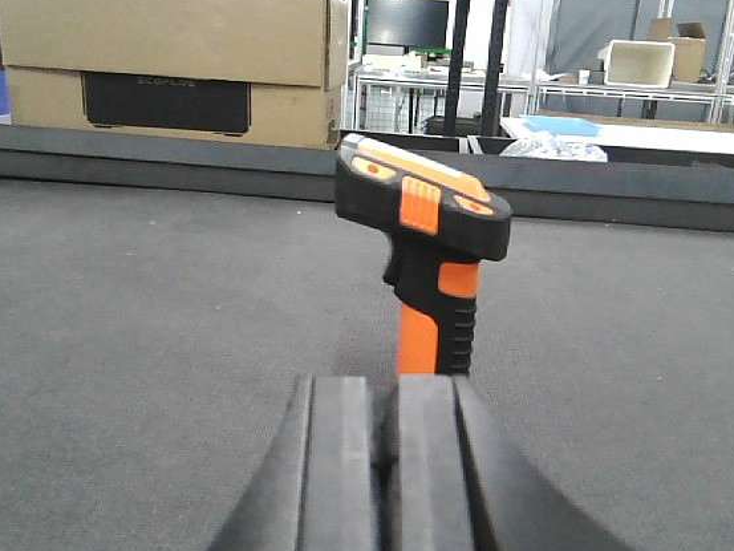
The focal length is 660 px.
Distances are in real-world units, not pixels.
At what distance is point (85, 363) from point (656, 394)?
410 millimetres

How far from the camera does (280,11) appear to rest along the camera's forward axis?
35.11 inches

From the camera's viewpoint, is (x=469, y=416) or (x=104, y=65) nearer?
(x=469, y=416)

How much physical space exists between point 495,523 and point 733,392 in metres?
0.485

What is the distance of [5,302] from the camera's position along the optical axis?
56.8 cm

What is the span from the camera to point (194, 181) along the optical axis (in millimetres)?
953

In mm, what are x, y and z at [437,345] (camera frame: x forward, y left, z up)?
(362, -39, -39)

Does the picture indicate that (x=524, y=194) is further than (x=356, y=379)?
Yes

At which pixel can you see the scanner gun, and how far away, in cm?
(424, 233), 32.0 cm

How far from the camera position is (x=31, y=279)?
61.5cm

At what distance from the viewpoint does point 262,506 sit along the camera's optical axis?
0.084 metres

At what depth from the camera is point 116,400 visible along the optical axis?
433mm

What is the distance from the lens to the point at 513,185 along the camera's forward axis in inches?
35.74

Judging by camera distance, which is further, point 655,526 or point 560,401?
point 560,401

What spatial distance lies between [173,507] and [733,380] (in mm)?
412

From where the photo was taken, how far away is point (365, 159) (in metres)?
0.325

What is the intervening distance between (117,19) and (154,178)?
0.223m

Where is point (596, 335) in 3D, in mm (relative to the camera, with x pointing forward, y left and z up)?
(566, -198, -52)
